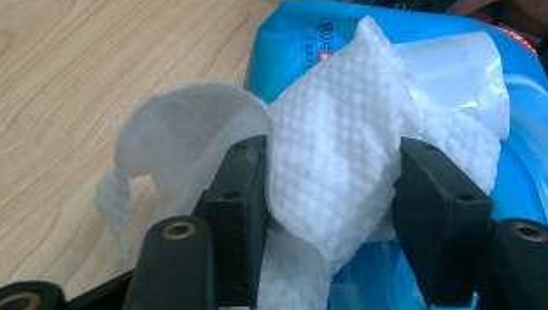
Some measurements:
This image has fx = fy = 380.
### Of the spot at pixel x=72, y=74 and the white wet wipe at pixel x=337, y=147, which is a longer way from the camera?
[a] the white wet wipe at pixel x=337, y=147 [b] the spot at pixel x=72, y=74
b

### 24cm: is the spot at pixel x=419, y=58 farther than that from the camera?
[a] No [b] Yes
a

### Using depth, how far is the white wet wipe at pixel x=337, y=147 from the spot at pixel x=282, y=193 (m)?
0.018m

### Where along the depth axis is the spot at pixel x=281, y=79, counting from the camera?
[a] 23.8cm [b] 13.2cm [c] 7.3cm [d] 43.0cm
b

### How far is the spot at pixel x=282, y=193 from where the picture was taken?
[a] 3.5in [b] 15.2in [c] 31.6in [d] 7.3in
a

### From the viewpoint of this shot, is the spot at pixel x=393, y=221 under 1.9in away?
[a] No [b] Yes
a

